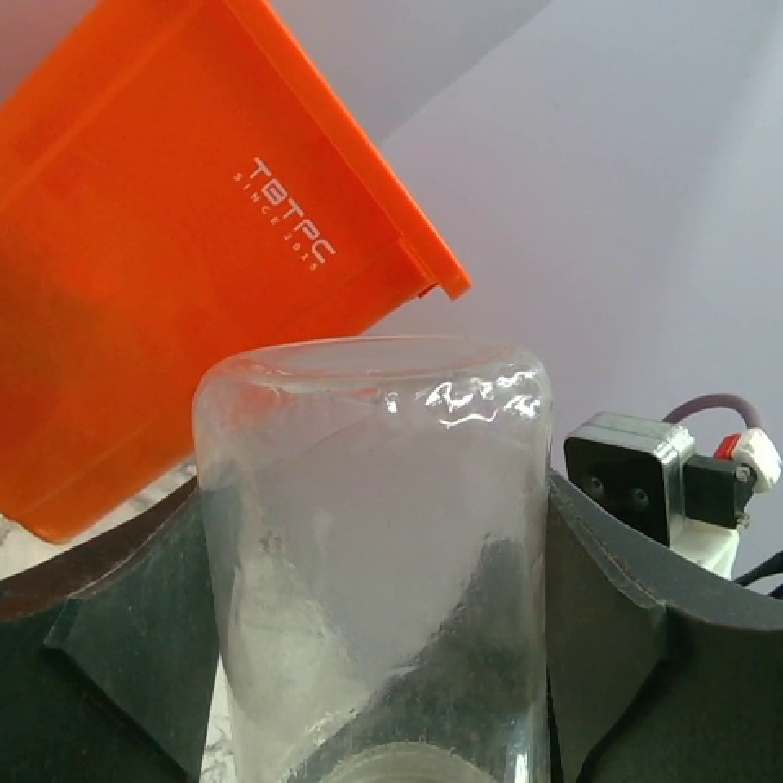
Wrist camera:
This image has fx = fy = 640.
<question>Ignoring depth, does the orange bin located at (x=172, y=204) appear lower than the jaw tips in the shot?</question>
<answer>no</answer>
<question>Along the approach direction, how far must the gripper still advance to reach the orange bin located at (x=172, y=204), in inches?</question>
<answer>10.6 in</answer>
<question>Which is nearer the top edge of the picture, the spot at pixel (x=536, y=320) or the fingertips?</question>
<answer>the spot at pixel (x=536, y=320)</answer>
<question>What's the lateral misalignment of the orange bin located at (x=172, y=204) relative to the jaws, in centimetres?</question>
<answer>left: 14.5 cm</answer>
